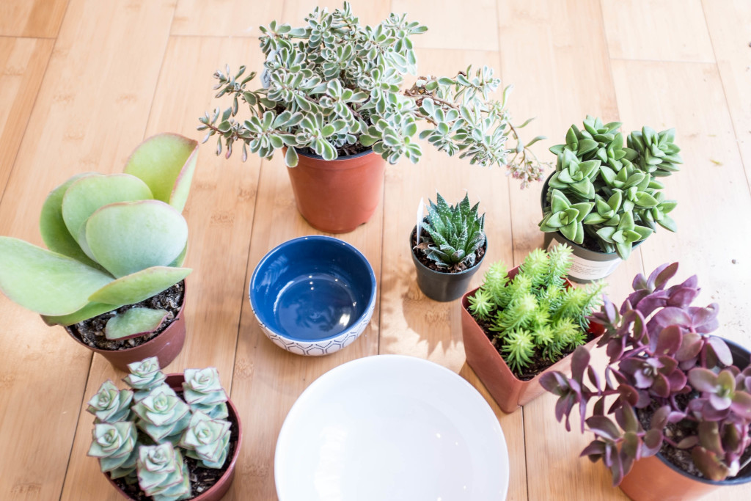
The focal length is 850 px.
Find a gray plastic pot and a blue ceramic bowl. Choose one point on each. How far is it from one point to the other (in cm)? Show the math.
Gray plastic pot: at (443, 279), depth: about 73.9 cm
Blue ceramic bowl: at (312, 295), depth: about 78.1 cm
Gap across the image: about 11.8 cm
Depth gap = 78.1 - 73.9 = 4.2 cm
Straight-line distance = sqrt(gap across the image^2 + depth gap^2) = sqrt(11.8^2 + 4.2^2) = 12.5 cm
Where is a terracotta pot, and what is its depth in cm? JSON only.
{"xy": [498, 366], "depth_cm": 68.0}
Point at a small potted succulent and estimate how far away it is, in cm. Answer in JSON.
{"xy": [526, 324], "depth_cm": 66.3}
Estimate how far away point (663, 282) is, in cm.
63.6
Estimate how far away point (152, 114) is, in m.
0.890
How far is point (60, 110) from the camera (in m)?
0.892
